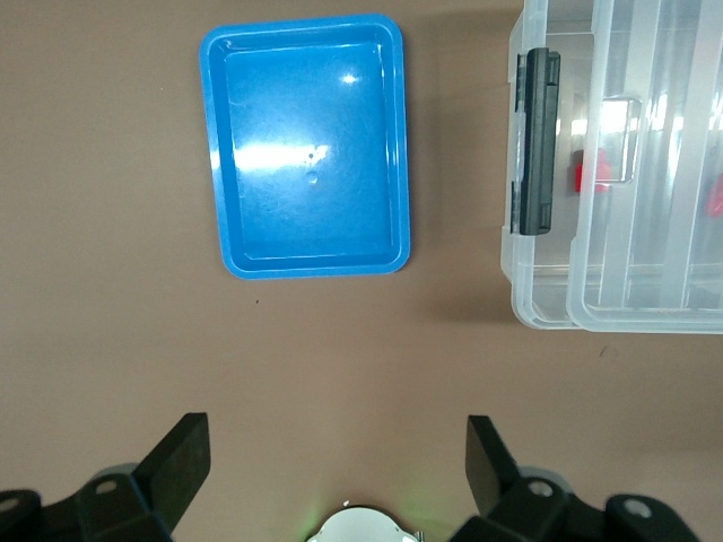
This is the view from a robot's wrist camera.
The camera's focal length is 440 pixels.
Quick one: depth of point (x=382, y=457)? Report lengths in cm. Roughly is fine. Leave out the unit.
70
Estimate depth: point (x=564, y=159). Report lengths in cm. Roughly is fine. Leave out the unit.
59
Give me the range from the camera to point (x=288, y=523). Report lengths in cm. Roughly is fine. Leave out the unit.
73
Give me the depth of point (x=129, y=185). Report lengths in cm. Roughly is fine. Leave out the unit.
63
Say the depth of point (x=103, y=235). Report lengths in cm. Roughly is fine. Leave out the unit.
64
How far does point (x=289, y=444) lie from the point of view of this shot? Report lengths in cm. Roughly is fine. Leave out the unit.
70
Work out how far point (x=415, y=241) is from the camera's viewpoint. Report lengths in cm. Roughly is fine. Leave out the unit.
62
